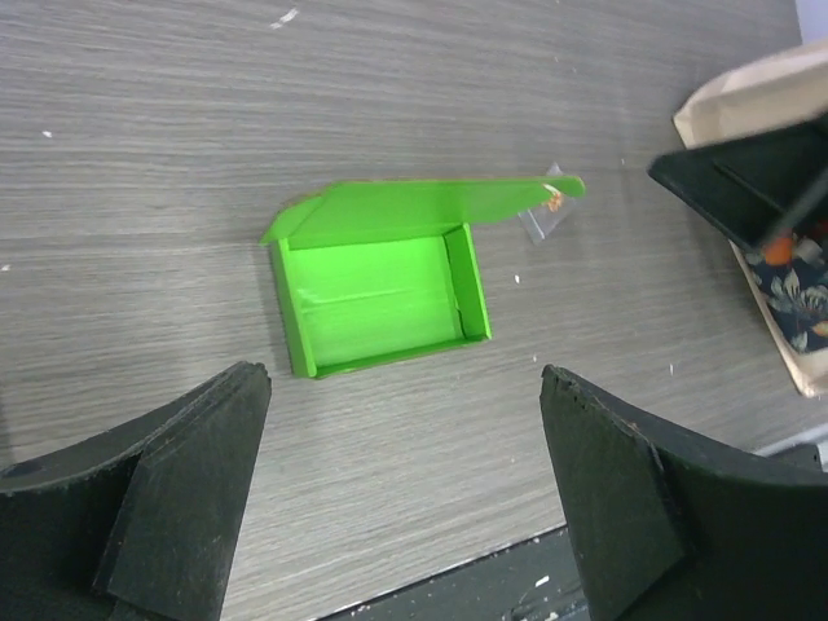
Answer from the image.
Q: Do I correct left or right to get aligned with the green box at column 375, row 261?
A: left
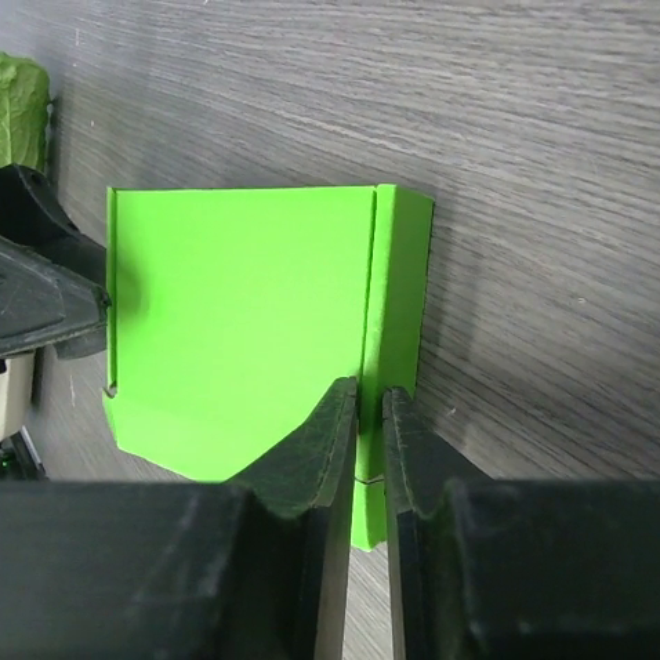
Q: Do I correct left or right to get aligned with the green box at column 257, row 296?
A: left
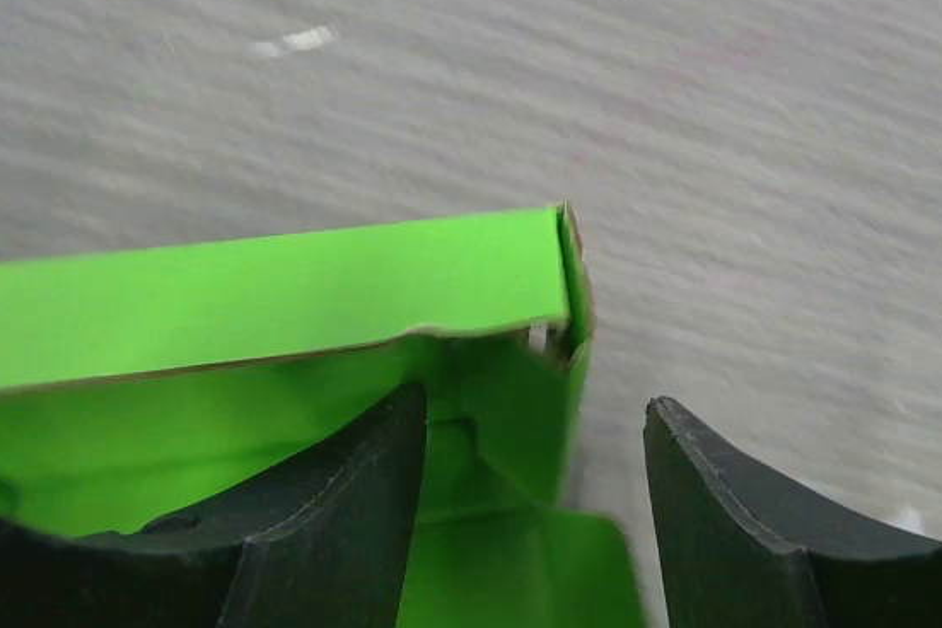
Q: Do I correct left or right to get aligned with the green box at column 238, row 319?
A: left
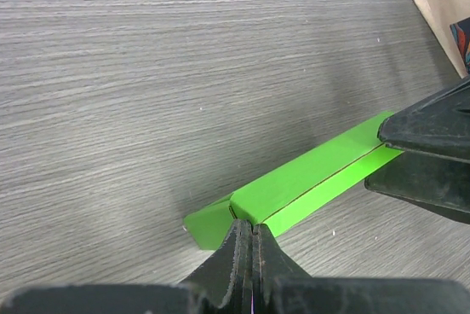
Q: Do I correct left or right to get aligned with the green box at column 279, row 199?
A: right
